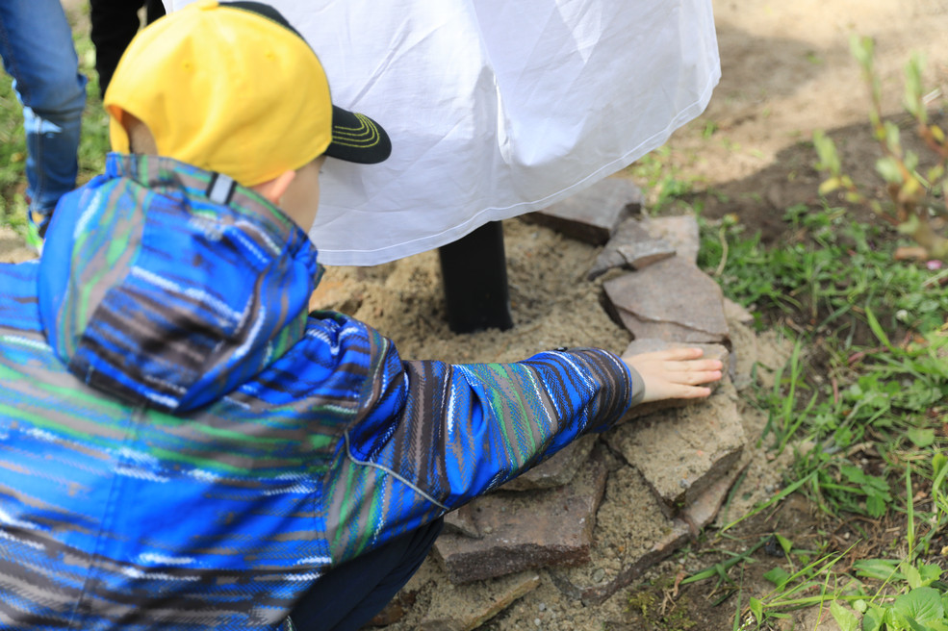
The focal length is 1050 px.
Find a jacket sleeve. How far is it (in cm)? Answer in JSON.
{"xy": [456, 430], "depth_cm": 105.4}
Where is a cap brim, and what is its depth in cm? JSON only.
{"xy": [357, 138], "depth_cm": 101.8}
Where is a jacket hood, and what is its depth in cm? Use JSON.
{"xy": [172, 283], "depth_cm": 88.4}
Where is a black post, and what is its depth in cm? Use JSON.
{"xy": [476, 281], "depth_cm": 138.3}
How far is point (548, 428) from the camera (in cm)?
110.1
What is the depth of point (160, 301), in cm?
88.1
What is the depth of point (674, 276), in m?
1.509
